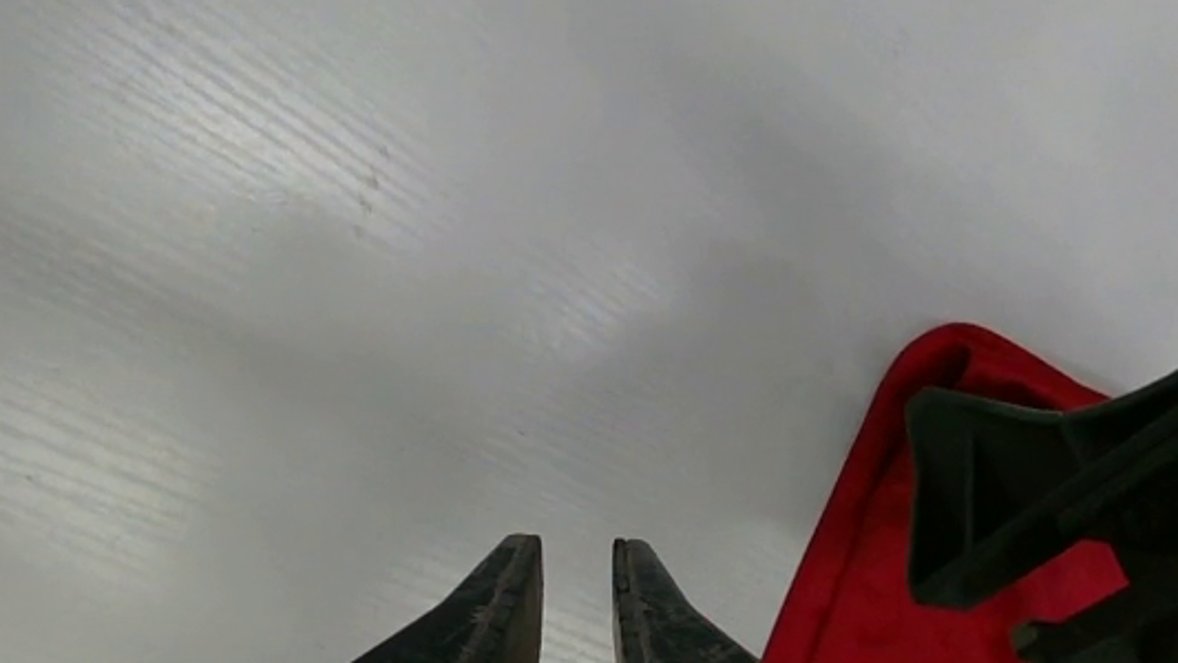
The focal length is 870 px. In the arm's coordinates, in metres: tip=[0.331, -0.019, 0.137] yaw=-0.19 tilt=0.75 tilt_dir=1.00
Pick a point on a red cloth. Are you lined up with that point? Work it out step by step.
Red cloth: pixel (852, 628)
Spot straight below the gripper: (456, 432)
Gap right in the picture: about 0.150 m
Gap up in the picture: about -0.088 m
Picture right, in the arm's axes = (cos(yaw), sin(yaw)) = (cos(-0.19), sin(-0.19)) = (0.982, -0.189)
Picture up, in the arm's axes = (-sin(yaw), cos(yaw)) = (0.189, 0.982)
Move = gap right * picture right + gap up * picture up = 0.150 * (0.982, -0.189) + (-0.088) * (0.189, 0.982) = (0.131, -0.115) m
Target = tip + move = (0.331, -0.019) + (0.131, -0.115) = (0.462, -0.134) m
Distance to move = sqrt(0.131^2 + (-0.115)^2) = 0.174 m
Lined up (within 0.02 m)? 0.174 >= 0.02, so no
